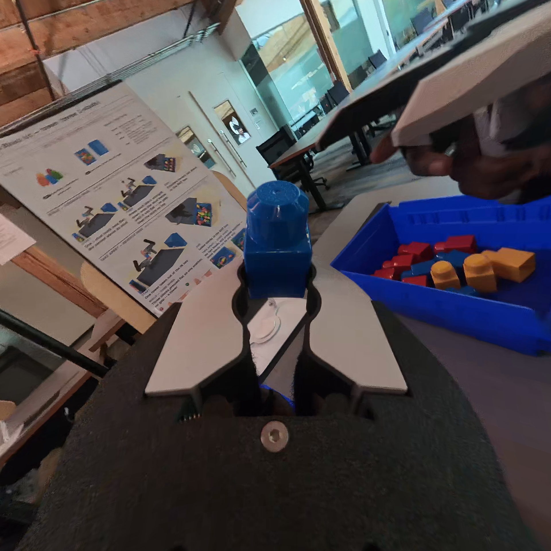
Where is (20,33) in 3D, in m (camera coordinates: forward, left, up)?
(2.620, 2.893, 2.743)

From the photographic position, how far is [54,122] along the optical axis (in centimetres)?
40.5

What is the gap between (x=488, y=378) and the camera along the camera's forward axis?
27.5 centimetres

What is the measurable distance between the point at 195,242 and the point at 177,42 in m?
5.21

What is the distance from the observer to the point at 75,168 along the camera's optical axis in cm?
40.4

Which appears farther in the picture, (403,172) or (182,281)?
(403,172)

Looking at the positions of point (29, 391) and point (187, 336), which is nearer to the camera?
point (187, 336)

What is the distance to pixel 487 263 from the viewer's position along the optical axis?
1.059 ft

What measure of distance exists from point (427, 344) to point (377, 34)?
676.7 cm

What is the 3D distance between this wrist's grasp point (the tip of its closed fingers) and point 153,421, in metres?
0.10

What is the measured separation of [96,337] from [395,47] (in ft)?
22.56

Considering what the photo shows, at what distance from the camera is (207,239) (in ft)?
1.55

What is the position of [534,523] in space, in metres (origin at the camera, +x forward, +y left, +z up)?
(0.192, -0.215, -0.205)

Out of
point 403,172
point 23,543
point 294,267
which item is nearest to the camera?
point 23,543

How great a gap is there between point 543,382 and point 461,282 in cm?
16.7

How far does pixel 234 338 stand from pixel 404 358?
0.05 meters

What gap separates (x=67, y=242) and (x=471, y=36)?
20.74 inches

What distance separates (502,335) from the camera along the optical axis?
270 millimetres

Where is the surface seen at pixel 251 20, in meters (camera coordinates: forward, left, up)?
(4.211, 0.431, 4.640)

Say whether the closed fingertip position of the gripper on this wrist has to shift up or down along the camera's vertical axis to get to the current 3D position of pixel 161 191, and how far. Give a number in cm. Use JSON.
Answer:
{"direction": "up", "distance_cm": 15.4}

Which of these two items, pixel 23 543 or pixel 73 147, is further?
pixel 73 147

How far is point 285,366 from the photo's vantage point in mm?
466

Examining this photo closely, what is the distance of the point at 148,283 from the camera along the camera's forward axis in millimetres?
424

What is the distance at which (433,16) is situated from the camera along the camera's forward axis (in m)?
4.43

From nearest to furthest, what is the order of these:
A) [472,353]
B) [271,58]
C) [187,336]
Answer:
1. [187,336]
2. [472,353]
3. [271,58]

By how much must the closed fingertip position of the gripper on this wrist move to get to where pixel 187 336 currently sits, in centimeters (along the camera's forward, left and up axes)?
(-6.5, 3.0, -3.0)

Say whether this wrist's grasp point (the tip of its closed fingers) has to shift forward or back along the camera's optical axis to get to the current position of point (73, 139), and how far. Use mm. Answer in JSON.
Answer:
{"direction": "forward", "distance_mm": 267}
